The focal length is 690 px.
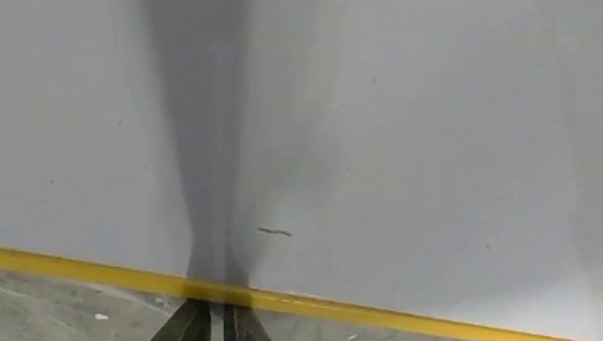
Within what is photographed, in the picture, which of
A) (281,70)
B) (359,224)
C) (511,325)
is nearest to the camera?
(281,70)

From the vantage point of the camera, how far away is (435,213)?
0.133 metres

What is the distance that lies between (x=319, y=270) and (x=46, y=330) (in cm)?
6.3

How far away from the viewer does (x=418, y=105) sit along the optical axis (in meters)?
0.113

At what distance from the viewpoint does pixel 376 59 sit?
105 mm

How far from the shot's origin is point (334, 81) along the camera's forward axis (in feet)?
0.354

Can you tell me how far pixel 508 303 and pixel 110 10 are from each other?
4.21 inches

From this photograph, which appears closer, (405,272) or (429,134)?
(429,134)

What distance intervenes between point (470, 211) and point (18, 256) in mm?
87

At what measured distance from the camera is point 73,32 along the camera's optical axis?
0.095 metres

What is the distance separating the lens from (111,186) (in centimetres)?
11.8

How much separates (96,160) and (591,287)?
10.9 cm

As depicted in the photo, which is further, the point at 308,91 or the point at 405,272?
the point at 405,272

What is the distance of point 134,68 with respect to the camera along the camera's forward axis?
0.332 feet

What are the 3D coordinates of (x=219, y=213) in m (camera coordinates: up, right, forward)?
(-0.008, -0.015, 0.127)

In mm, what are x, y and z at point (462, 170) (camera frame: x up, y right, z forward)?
(0, 28, 125)

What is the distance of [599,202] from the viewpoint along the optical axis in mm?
135

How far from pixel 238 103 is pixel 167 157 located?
17mm

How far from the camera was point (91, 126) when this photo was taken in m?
0.108

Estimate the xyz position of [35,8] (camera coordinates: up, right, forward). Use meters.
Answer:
(0.022, -0.036, 0.092)

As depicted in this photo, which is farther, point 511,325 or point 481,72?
point 511,325

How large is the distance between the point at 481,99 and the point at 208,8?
47mm

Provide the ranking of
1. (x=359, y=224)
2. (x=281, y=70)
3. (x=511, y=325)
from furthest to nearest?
(x=511, y=325) → (x=359, y=224) → (x=281, y=70)
